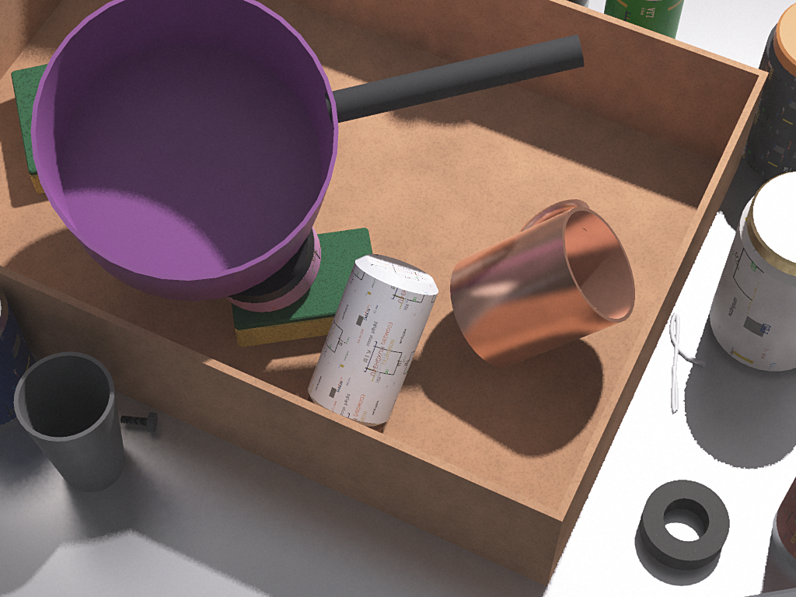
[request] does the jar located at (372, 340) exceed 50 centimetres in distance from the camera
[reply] Yes
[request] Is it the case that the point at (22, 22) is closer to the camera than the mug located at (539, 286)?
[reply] No
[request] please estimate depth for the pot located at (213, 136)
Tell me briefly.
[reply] About 110.8 centimetres from the camera.
